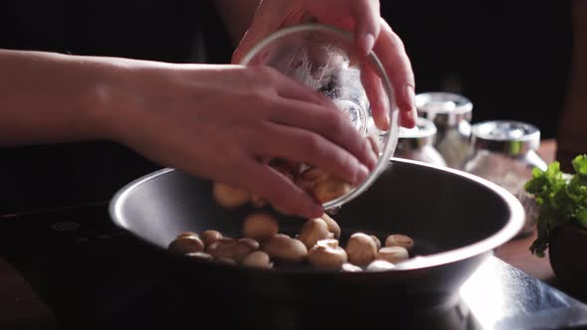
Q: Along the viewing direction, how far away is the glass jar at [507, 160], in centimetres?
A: Approximately 100.0 centimetres.
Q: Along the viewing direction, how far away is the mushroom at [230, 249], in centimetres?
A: Approximately 76.0 centimetres.
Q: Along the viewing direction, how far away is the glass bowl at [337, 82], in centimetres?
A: Approximately 78.6 centimetres.
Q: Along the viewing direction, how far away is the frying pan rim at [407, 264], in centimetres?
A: Approximately 67.9 centimetres.
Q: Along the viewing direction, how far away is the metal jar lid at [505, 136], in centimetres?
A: Approximately 100.7 centimetres.
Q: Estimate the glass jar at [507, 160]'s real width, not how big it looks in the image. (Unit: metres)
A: Approximately 0.062 metres.
